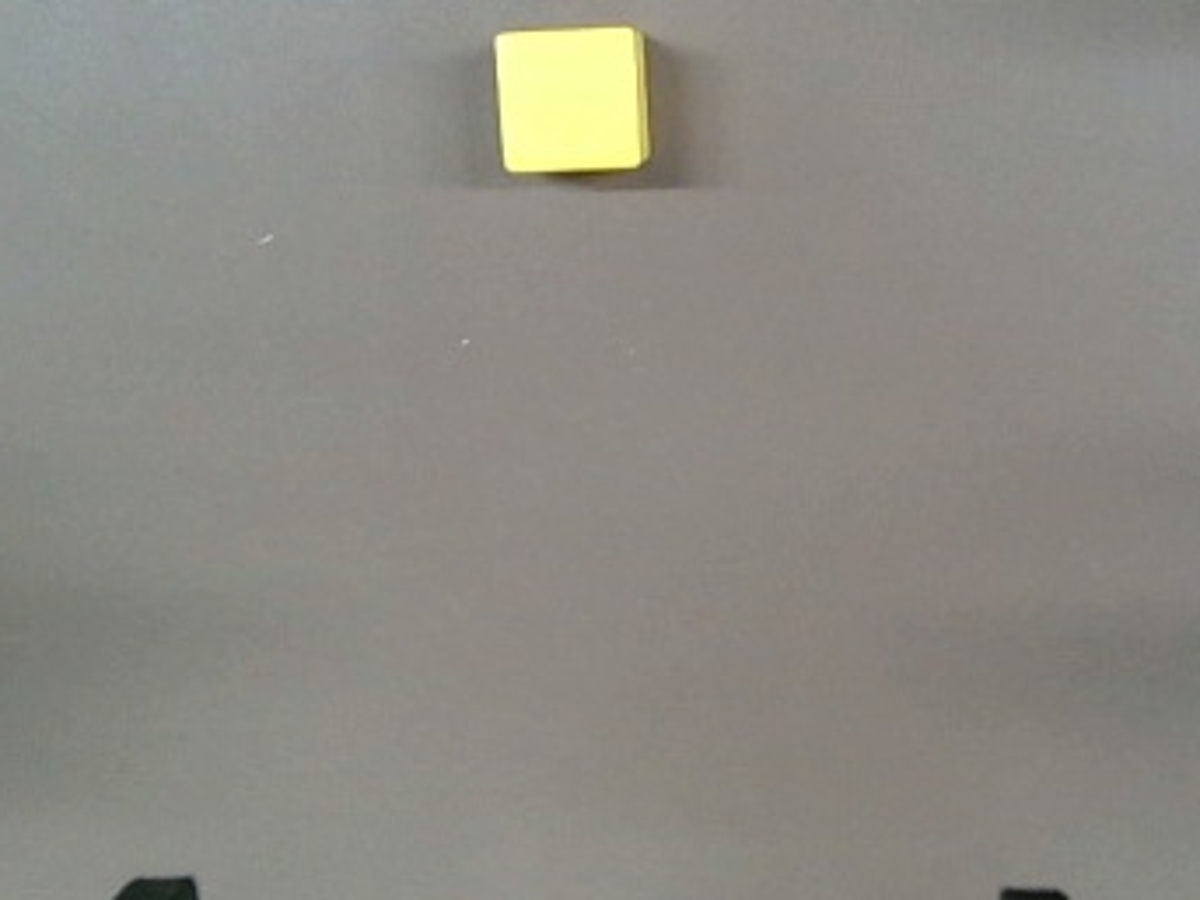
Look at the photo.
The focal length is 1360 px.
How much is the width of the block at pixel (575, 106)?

around 5.4 cm

